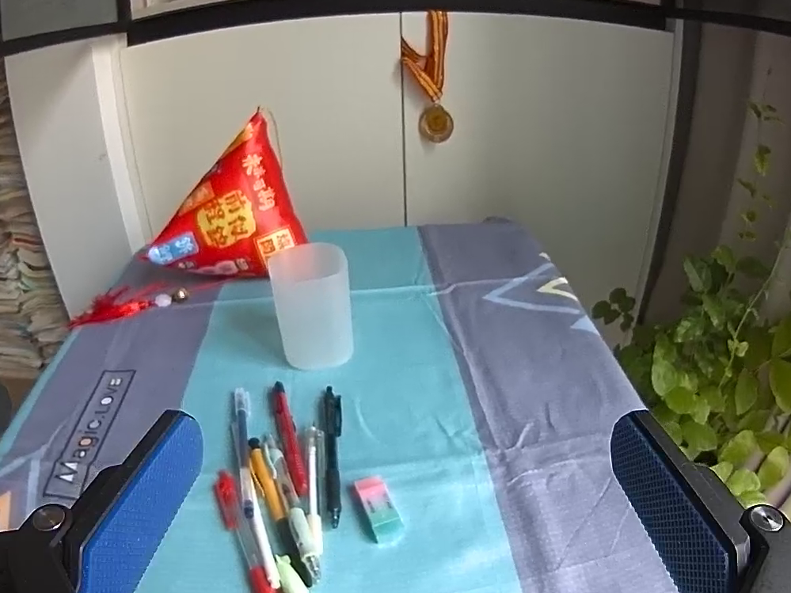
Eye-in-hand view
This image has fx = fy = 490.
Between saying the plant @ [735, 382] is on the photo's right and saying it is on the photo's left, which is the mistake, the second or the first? the second
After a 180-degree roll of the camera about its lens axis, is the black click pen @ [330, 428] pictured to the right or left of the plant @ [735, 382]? right
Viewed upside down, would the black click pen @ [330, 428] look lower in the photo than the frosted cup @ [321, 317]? no
